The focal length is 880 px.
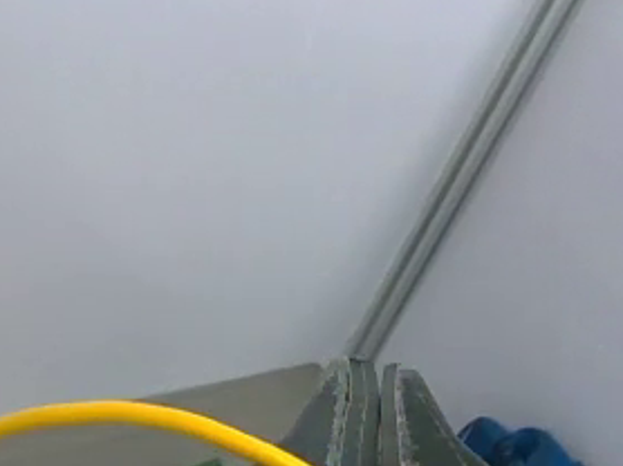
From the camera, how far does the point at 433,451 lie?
0.322ft

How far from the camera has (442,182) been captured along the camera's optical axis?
922 mm

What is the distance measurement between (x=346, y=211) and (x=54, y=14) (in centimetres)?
38.1

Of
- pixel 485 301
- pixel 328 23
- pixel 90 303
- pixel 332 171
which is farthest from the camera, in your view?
pixel 485 301

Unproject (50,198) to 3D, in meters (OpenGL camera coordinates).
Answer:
(-0.196, 0.026, -0.688)

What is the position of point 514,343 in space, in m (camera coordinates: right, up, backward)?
(0.208, -0.114, -0.884)

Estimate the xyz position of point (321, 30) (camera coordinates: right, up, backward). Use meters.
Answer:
(0.009, 0.161, -0.712)

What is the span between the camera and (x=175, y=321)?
2.837ft

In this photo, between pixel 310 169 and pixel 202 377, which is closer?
pixel 310 169

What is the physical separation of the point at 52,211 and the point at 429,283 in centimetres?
43.8

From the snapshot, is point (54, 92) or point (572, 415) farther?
point (572, 415)

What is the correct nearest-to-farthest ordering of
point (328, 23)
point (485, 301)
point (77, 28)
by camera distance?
point (77, 28) < point (328, 23) < point (485, 301)

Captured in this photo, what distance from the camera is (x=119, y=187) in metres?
0.71

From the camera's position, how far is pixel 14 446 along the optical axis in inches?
32.36

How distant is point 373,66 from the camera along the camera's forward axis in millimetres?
770

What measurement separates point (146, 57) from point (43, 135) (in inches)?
3.60

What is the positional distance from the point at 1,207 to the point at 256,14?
23.5 centimetres

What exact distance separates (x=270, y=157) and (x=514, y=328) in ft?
1.01

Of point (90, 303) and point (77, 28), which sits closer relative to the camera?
point (77, 28)

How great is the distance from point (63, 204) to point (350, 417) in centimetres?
61.7

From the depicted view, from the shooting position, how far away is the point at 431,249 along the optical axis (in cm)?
96.2

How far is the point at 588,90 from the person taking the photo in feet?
2.61

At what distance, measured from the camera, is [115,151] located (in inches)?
27.14
